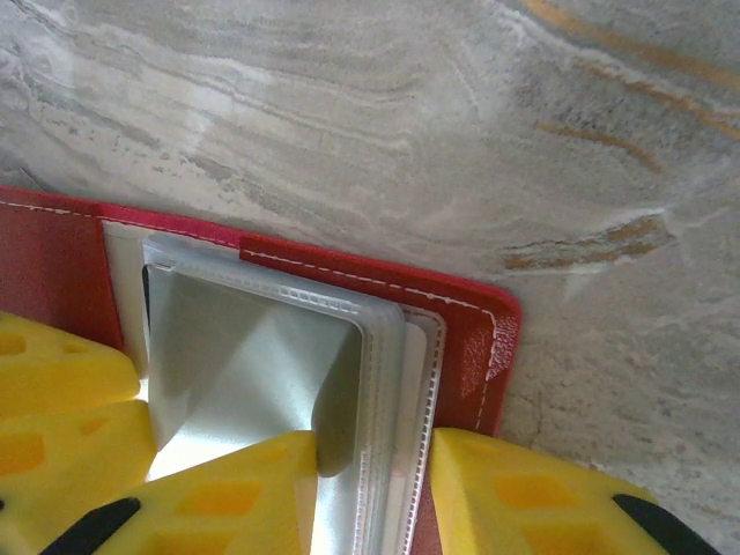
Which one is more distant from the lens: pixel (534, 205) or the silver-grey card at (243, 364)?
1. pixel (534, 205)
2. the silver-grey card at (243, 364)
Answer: 2.
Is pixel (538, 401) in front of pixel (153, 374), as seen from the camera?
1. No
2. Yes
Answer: 2.
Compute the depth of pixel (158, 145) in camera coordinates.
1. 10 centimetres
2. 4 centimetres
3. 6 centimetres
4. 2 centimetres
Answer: 1.
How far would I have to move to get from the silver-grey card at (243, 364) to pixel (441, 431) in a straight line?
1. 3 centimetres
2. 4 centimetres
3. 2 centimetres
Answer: 2.
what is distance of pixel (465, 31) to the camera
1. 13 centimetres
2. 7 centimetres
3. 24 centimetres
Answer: 2.
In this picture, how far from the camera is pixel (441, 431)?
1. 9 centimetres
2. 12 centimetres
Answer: 1.
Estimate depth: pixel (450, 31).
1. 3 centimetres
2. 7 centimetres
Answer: 2.
